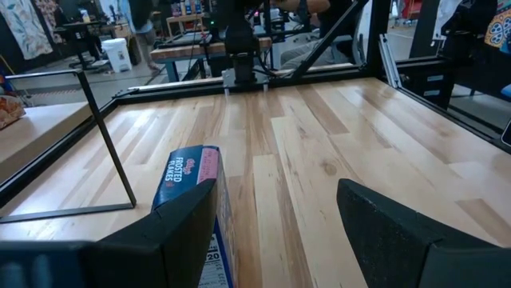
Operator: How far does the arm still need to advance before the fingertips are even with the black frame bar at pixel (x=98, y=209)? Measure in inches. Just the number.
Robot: 7.8
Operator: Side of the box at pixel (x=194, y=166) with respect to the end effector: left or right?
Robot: left
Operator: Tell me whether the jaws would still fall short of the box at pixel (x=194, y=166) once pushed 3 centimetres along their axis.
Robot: yes
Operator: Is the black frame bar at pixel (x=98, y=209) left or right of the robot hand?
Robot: left
